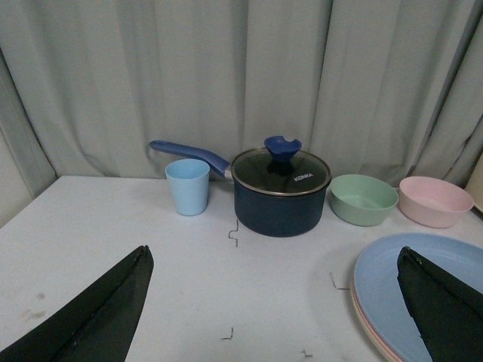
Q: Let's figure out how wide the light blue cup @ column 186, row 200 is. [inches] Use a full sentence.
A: A grasp on the light blue cup @ column 186, row 200 requires a jaw opening of about 2.5 inches.
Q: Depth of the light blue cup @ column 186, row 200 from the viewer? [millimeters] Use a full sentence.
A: Along the camera's viewing axis, the light blue cup @ column 186, row 200 is 525 millimeters out.
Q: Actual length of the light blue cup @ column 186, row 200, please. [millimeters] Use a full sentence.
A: The overall length of the light blue cup @ column 186, row 200 works out to 103 millimeters.
